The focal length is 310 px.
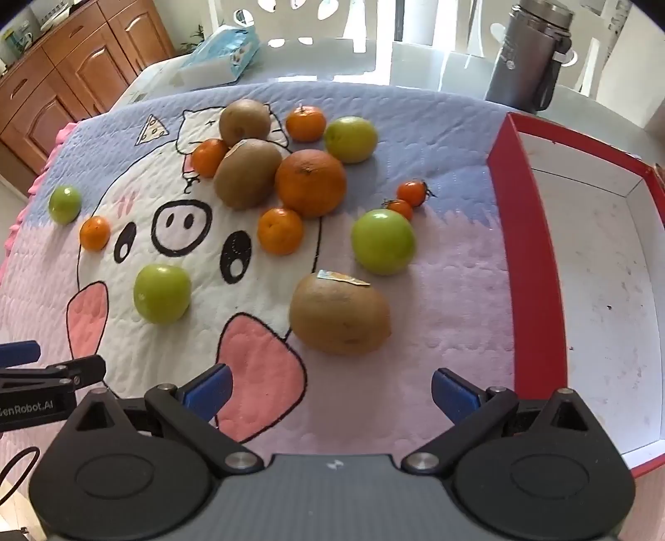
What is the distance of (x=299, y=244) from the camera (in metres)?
0.235

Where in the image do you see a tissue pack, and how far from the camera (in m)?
(225, 50), 0.335 m

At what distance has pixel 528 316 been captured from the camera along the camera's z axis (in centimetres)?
18.9

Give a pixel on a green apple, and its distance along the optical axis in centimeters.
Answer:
(383, 241), 20.8 centimeters

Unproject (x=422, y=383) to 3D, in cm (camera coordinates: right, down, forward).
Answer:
(6.3, 6.2, 20.6)

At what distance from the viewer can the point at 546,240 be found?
166 millimetres

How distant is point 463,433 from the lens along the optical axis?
6.4 cm

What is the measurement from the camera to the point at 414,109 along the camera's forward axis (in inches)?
11.16

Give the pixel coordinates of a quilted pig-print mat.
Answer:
(437, 312)

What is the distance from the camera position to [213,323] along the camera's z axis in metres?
0.230

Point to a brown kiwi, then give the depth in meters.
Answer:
(340, 313), 0.182 meters

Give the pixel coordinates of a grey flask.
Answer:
(528, 54)

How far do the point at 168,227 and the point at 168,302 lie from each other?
3.64 inches

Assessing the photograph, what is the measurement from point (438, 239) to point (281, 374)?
162 millimetres

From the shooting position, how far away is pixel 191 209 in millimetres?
265

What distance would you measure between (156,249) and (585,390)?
402 mm

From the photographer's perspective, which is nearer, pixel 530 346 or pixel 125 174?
pixel 530 346

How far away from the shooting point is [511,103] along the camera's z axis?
29.1 centimetres

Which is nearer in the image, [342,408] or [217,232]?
[342,408]

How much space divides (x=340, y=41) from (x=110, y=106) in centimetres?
127.0

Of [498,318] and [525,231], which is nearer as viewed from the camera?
[525,231]

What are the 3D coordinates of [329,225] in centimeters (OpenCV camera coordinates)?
(-0.3, -5.7, 25.1)
